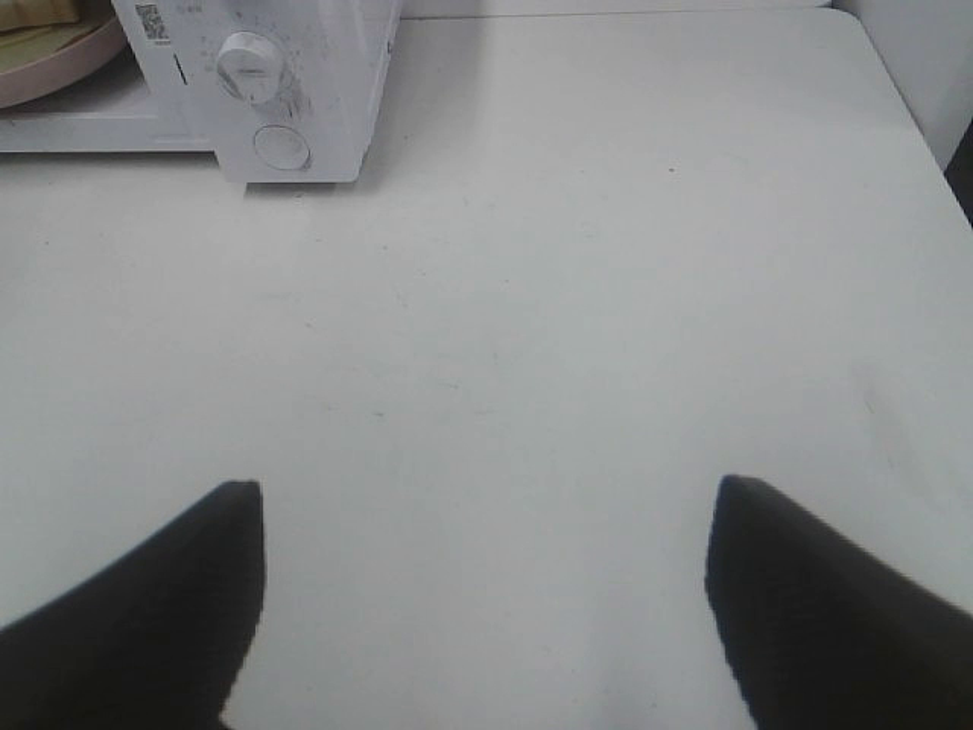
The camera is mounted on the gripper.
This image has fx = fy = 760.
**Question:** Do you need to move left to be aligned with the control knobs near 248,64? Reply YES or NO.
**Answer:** YES

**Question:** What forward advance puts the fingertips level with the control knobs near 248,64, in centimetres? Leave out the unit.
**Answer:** 36.6

